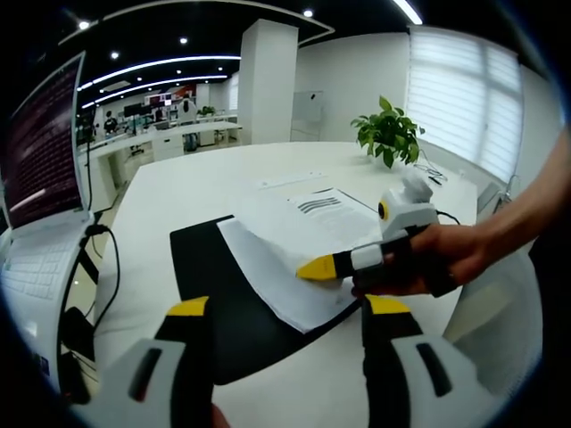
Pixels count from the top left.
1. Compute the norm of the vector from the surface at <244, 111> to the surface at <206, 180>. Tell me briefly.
That's roughly 263.2 cm.
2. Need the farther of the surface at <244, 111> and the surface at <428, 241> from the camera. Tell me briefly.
The surface at <244, 111> is further.
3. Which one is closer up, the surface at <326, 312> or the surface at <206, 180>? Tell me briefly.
The closer one is the surface at <326, 312>.
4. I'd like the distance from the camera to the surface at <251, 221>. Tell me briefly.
Around 40.6 cm.
